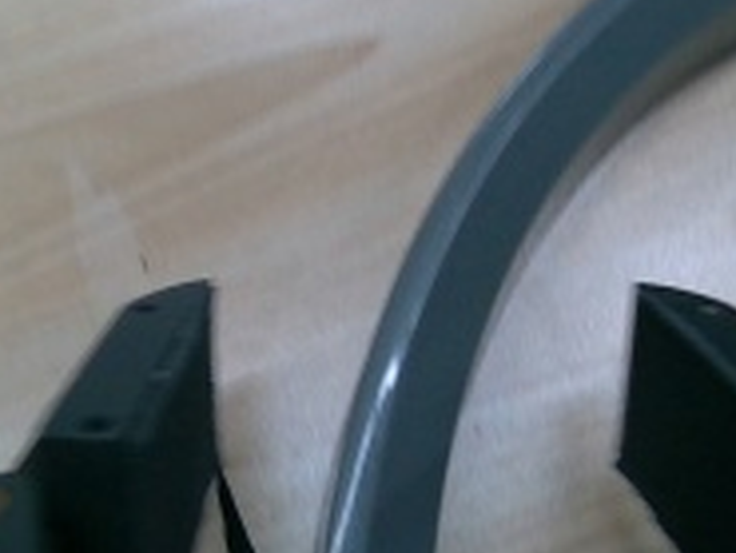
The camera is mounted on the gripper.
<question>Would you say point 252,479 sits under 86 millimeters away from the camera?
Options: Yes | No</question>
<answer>No</answer>
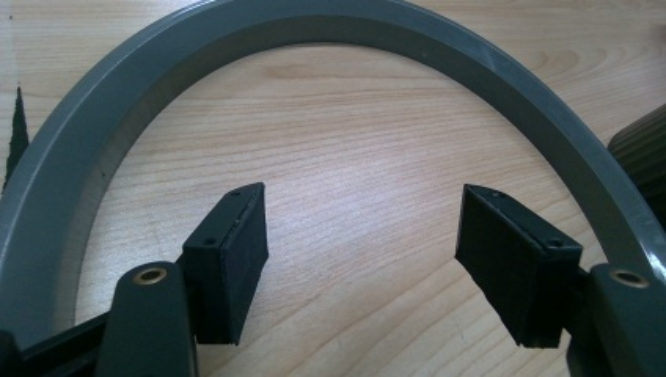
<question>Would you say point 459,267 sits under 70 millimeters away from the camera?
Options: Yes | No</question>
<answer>No</answer>
